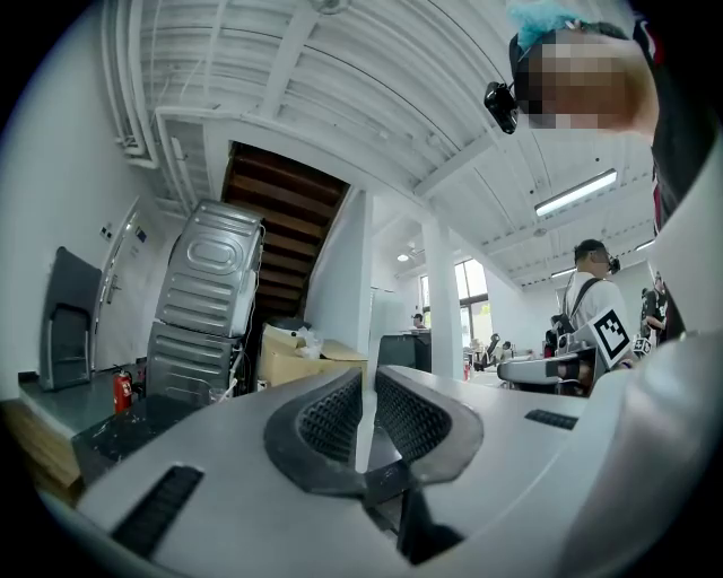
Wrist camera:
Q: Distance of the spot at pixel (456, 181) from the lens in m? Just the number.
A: 1.48
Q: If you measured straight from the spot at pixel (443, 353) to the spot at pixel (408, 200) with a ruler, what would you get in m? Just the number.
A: 1.61
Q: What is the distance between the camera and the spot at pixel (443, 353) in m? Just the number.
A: 1.46
